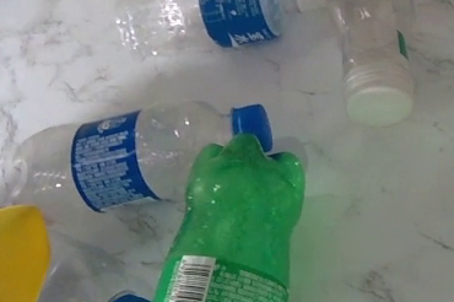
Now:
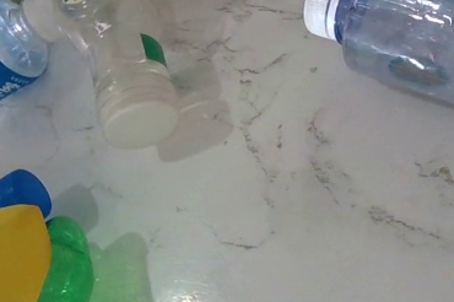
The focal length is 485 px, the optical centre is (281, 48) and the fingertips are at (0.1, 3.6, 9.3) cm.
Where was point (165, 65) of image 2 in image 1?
[408, 64]
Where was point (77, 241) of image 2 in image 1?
[296, 177]
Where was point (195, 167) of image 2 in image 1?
[406, 160]
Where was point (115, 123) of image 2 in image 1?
[363, 97]
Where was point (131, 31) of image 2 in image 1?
[388, 26]
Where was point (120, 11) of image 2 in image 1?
[383, 6]
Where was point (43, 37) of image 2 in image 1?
[298, 5]
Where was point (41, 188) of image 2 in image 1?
[268, 126]
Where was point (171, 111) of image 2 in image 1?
[410, 103]
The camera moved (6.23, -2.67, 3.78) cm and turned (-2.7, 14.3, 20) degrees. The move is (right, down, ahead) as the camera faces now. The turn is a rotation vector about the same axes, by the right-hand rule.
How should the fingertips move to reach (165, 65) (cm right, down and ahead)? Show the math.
Match in image 1: (408, 64)
Lens distortion: small
Without the rotation = (408, 64) rotated by (2.7, -14.3, -20) degrees = (281, 19)
Disparity in x = 281 − 165 = 116 px
Pixels from centre = 281 − 281 = 0 px
Depth = (focal length × move right − pixels from centre × move ahead) ÷ disparity = (485 × 6.23 − 0 × 3.78) ÷ 116 = (3021.55 − 0) ÷ 116 = 3021.55 ÷ 116 = 26.0 cm
Right of the camera = (x − centre x) × depth ÷ focal length = (165 − 281) × 26.0 ÷ 485 = -6.2 cm
Down from the camera = (y − centre y) × depth ÷ focal length = (65 − 48) × 26.0 ÷ 485 = 0.9 cm
From the fingertips = (right, down, depth) − fingertips = (-6.2, 0.9, 26.0) − (0.1, 3.6, 9.3) = (-6.3, -2.7, 16.7) cm
If I closed now, would that point be between the fingertips? no
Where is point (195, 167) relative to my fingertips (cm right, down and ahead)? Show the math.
Match in image 1: (406, 160)
Lens distortion: small
Without the rotation = (406, 160) rotated by (2.7, -14.3, -20) degrees = (309, 106)
Disparity in x = 309 − 195 = 114 px
Pixels from centre = 309 − 281 = 28 px
Depth = (focal length × move right − pixels from centre × move ahead) ÷ disparity = (485 × 6.23 − 28 × 3.78) ÷ 114 = (3021.55 − 105.84) ÷ 114 = 2915.71 ÷ 114 = 25.6 cm
Right of the camera = (x − centre x) × depth ÷ focal length = (195 − 281) × 25.6 ÷ 485 = -4.5 cm
Down from the camera = (y − centre y) × depth ÷ focal length = (167 − 48) × 25.6 ÷ 485 = 6.3 cm
From the fingertips = (right, down, depth) − fingertips = (-4.5, 6.3, 25.6) − (0.1, 3.6, 9.3) = (-4.6, 2.7, 16.3) cm
If I closed now, would that point be between the fingertips? no
